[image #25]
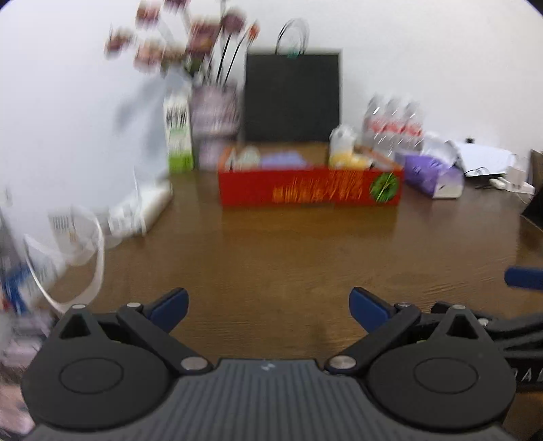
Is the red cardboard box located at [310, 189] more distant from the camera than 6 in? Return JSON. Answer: {"result": true}
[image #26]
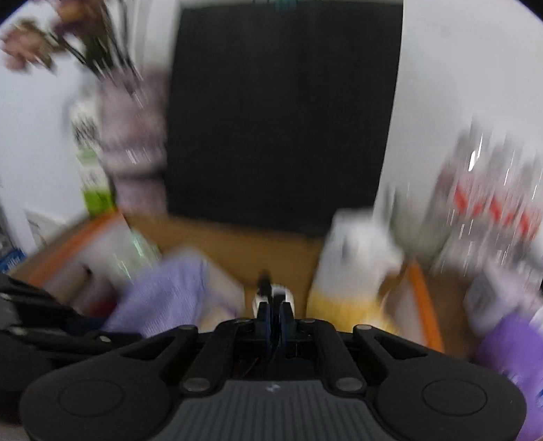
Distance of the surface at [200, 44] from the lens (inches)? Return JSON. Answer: {"result_in": 8.9}
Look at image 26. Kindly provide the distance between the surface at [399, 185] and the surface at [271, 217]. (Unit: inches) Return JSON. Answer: {"result_in": 7.4}
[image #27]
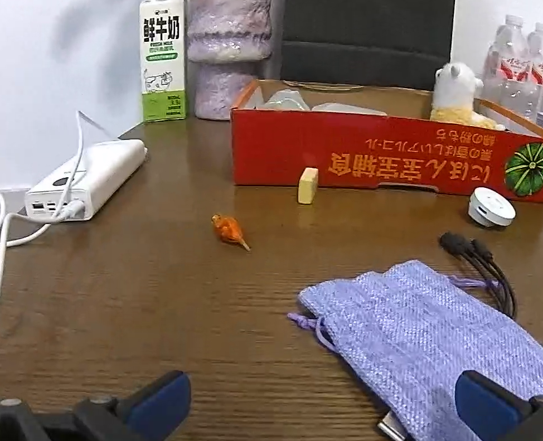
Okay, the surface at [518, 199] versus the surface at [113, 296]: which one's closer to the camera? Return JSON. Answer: {"result": "surface at [113, 296]"}
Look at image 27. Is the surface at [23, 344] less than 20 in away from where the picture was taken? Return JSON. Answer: {"result": true}
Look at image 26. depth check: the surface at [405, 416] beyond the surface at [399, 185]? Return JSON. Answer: {"result": false}
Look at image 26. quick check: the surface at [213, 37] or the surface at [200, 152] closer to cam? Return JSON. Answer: {"result": "surface at [213, 37]"}
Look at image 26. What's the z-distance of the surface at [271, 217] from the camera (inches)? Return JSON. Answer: {"result_in": 11.4}
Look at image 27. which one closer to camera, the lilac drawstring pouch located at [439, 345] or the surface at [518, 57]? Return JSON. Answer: {"result": "lilac drawstring pouch located at [439, 345]"}
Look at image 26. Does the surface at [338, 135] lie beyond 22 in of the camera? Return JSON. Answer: {"result": false}
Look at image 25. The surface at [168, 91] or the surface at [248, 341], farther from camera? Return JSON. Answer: {"result": "surface at [168, 91]"}
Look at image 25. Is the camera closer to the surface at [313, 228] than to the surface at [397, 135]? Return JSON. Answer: {"result": true}
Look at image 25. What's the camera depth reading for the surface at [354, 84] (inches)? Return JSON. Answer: {"result_in": 25.2}
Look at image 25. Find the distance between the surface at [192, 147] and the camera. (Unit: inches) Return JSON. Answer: {"result_in": 26.3}
